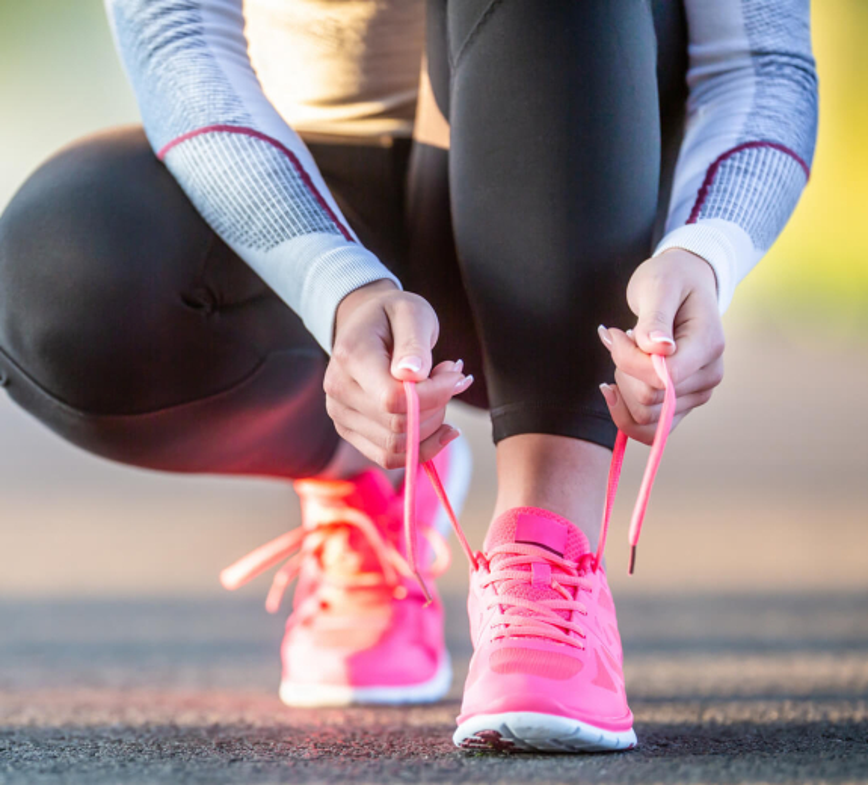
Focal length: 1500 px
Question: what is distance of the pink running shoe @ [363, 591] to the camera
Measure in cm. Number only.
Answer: 97.1

